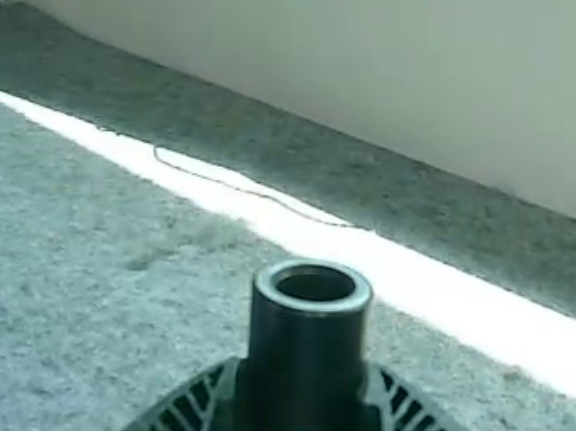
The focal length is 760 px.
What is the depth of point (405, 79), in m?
0.520
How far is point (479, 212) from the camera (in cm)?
47.7
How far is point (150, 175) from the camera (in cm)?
46.8
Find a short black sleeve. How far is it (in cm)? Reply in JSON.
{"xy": [309, 376], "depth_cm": 11.6}
